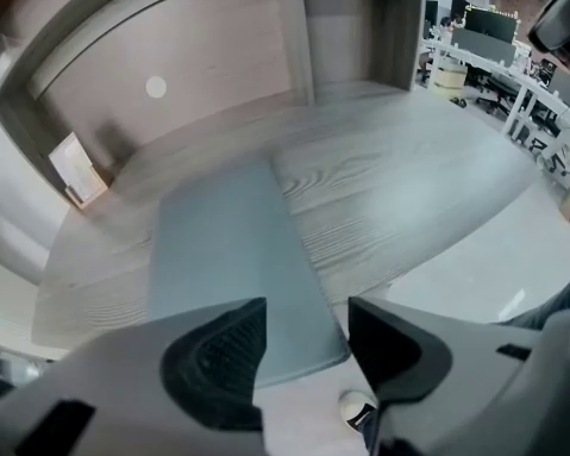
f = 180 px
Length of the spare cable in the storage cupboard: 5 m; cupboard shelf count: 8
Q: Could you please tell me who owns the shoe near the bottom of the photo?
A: I'm sorry, but the photo doesn't show who owns it.
Q: Which is closer: the spot at pixel (x=379, y=268), the spot at pixel (x=417, y=174)?
A: The spot at pixel (x=379, y=268)
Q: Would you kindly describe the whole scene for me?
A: A gripper with two dark fingertips is held over a wood-grain surface with a flat blue-grey mat lying on it. A small white panel with a wooden base stands at the left, and desks, a monitor and chairs can be seen in the background at the upper right. Part of a shoe is visible on the pale floor below.
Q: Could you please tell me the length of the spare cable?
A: It's 5 m.
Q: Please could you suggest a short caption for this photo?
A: Gripper above a mat on a wooden surface
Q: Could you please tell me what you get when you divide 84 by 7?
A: The result is 12.
